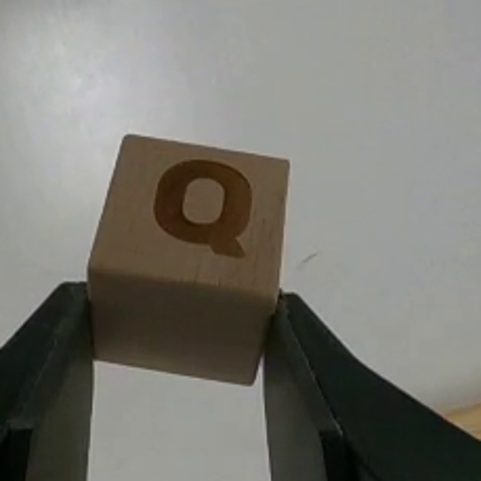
the lettered block located at column 185, row 259 measured width ... 1.2 inches
